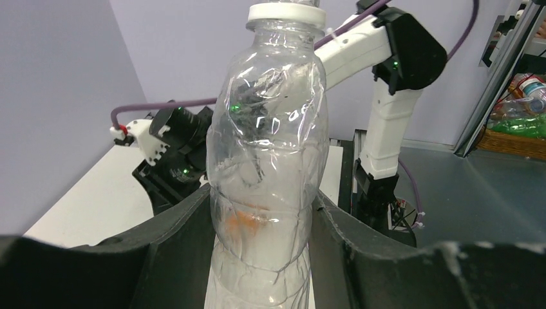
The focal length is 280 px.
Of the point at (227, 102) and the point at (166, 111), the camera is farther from the point at (166, 111).
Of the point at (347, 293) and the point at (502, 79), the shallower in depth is the point at (347, 293).
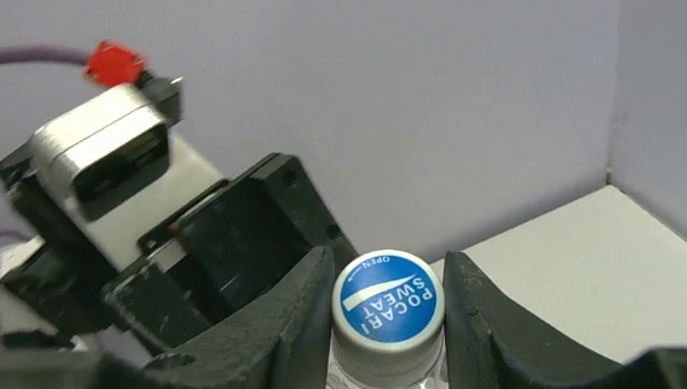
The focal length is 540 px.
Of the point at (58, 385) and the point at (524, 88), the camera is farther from the point at (524, 88).
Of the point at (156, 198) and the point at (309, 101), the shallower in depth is the point at (156, 198).
